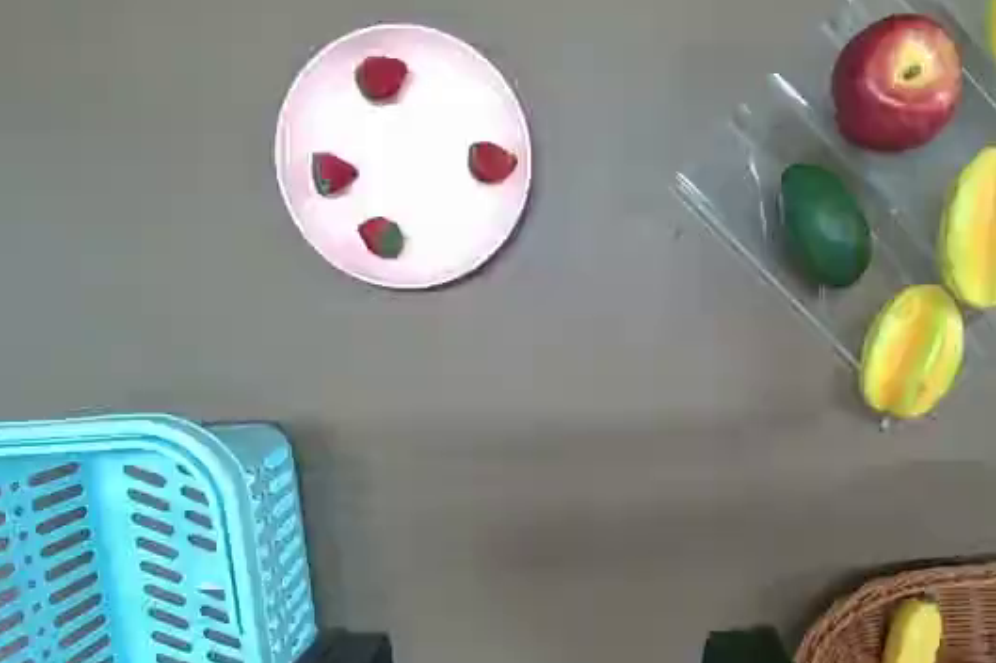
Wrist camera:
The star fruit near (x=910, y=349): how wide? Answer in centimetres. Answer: Looks like 8 cm.
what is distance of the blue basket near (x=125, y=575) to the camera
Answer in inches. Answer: 25 in, roughly.
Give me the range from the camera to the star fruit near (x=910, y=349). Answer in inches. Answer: It's roughly 21 in from the lens.
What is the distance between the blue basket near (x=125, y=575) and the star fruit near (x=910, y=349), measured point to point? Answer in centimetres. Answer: About 68 cm, straight-line.
